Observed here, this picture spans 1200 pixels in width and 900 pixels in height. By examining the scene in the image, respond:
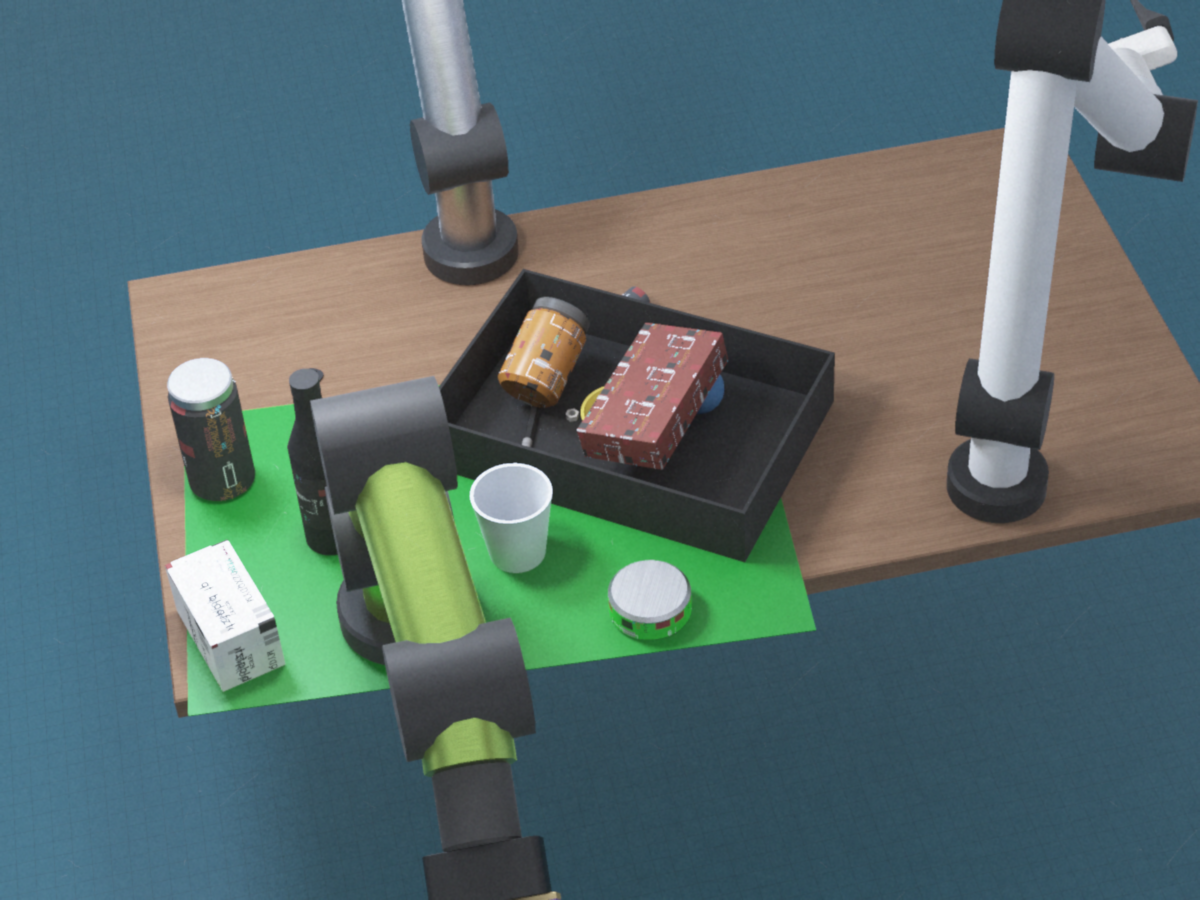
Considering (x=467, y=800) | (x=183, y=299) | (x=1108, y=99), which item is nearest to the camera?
(x=467, y=800)

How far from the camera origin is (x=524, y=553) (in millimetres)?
2464

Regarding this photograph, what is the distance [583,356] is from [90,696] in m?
0.952

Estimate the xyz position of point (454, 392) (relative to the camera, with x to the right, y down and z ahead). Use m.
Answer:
(-0.161, -0.063, 2.620)

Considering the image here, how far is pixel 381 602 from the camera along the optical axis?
238.3 cm

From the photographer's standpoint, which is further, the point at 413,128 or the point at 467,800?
the point at 413,128

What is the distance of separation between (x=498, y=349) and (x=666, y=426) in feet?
0.975

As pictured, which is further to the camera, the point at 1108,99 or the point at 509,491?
the point at 509,491

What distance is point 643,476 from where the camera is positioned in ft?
8.447

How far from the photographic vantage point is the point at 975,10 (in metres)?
4.233

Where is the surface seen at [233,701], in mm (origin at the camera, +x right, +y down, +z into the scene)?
(-368, 253, 2387)

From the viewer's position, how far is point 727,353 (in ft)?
8.728

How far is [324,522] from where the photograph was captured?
8.145ft

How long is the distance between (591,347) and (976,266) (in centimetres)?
46.9

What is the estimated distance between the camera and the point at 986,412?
7.929ft

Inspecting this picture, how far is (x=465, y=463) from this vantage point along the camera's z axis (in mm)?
2573

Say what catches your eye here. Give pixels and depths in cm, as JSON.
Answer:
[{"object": "box", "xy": [653, 395], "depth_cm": 252.7}]

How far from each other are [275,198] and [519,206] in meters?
0.411
